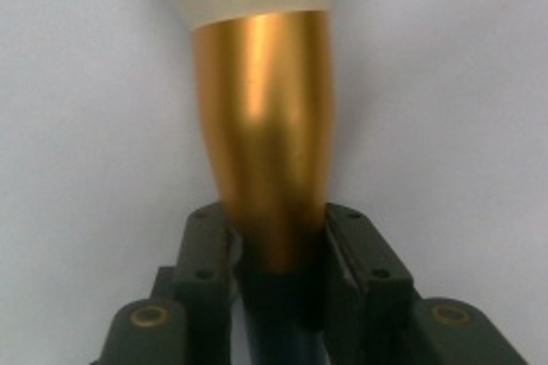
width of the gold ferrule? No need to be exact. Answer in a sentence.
The real width of the gold ferrule is roughly 2 centimeters.
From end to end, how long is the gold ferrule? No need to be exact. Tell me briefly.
Lengthwise, the gold ferrule comes in at around 4 centimeters.
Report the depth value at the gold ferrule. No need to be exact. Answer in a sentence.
The estimated depth of the gold ferrule from the camera is 6 centimeters.
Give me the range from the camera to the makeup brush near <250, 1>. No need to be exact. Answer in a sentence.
The scene depth at the makeup brush near <250, 1> is 6 centimeters.
